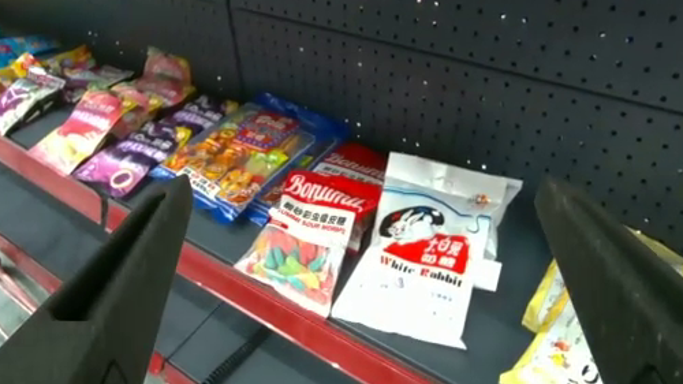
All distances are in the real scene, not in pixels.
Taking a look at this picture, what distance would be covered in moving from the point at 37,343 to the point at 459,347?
16.75 inches

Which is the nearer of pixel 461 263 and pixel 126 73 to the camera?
pixel 461 263

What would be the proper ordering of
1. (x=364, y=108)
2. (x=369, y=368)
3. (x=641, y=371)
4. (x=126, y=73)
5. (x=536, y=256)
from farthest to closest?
(x=126, y=73)
(x=364, y=108)
(x=536, y=256)
(x=369, y=368)
(x=641, y=371)

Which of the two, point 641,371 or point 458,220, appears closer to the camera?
point 641,371

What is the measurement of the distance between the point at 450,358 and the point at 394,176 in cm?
21.9

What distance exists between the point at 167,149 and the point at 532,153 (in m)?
0.507

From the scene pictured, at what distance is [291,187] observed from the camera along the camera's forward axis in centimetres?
56.1

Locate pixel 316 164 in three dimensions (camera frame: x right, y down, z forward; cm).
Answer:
(-3.6, -3.8, 63.6)

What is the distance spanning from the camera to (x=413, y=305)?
0.456 m

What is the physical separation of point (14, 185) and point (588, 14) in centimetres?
138.4

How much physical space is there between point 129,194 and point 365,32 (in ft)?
1.259

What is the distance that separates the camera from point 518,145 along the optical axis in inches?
22.48

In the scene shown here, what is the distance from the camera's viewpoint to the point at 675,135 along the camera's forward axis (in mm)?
473

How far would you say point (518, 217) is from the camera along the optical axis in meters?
0.582

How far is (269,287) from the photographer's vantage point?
496mm

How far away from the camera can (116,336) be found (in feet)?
0.267

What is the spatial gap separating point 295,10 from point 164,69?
1.170 feet

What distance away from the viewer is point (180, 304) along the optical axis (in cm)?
95.8

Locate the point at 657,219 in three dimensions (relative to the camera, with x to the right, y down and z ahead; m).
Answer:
(0.368, 0.032, 0.533)

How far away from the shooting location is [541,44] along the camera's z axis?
1.602 ft

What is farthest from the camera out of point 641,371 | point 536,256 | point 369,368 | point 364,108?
point 364,108

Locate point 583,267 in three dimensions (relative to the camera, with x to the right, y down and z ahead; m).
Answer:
(0.055, 0.017, 0.103)
